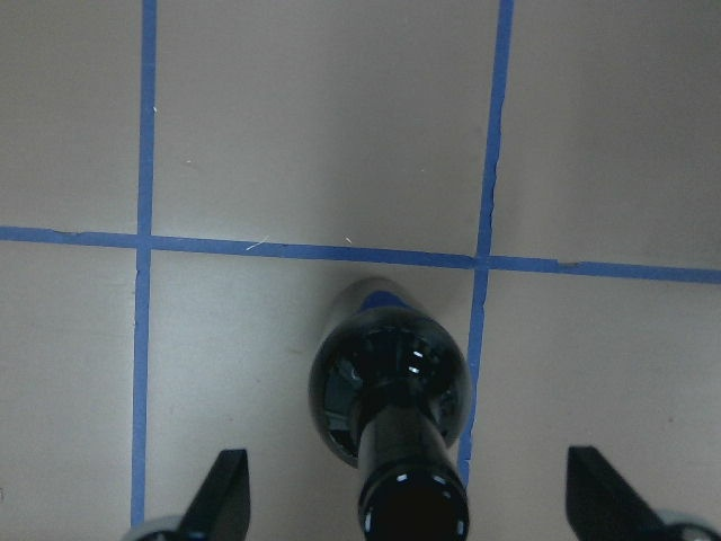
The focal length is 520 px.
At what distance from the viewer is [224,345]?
0.38m

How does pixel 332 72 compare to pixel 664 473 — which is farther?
pixel 664 473

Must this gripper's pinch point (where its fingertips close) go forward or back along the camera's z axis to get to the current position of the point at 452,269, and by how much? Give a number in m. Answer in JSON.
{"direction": "forward", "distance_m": 0.214}

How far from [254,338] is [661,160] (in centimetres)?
31.8

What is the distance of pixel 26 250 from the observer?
37.0 centimetres

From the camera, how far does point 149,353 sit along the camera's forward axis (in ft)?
1.24

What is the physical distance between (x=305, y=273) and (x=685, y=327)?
11.05 inches

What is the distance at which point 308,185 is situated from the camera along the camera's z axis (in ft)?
1.21

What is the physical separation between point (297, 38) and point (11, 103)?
203 mm

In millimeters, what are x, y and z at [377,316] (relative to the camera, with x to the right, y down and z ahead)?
(5, 20, 223)

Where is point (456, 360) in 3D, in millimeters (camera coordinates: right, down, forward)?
(39, 38, 220)

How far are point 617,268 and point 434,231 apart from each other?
13.6 centimetres

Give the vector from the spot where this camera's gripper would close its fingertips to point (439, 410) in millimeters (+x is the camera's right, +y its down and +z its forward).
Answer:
(17, -3, 44)

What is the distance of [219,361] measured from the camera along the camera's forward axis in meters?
0.38

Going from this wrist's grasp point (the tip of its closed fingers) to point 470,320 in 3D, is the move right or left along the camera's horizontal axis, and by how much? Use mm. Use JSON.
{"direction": "right", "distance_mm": 64}

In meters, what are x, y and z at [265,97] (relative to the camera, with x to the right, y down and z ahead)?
(-0.069, -0.119, 0.361)

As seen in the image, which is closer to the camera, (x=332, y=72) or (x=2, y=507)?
(x=332, y=72)

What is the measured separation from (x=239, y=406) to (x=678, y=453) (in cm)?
33.2

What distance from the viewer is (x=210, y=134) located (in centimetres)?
36.3

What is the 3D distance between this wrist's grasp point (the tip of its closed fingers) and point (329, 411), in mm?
58

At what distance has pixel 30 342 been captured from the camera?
377mm

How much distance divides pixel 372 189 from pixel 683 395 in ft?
0.91

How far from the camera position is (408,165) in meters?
0.37

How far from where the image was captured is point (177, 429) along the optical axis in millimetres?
385
